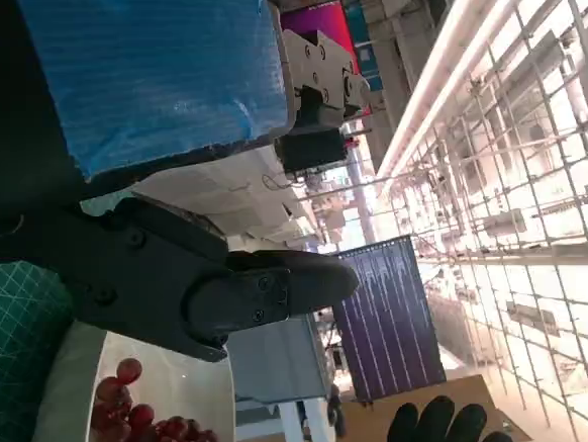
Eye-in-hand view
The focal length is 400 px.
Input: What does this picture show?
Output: A tilted view from a robot's gripper shows a black finger in front of a white container of red grapes, with a brightly lit indoor workspace behind.
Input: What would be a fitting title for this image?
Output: Gripper view in a bright workspace
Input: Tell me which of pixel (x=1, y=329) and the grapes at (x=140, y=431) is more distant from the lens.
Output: Looks like the grapes at (x=140, y=431).
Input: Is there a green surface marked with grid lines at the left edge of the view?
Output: Yes, a green surface with grid lines shows at the left edge.
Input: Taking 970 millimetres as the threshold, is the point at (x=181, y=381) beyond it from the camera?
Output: Nope.
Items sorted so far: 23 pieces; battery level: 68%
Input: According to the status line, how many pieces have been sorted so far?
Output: 23 pieces
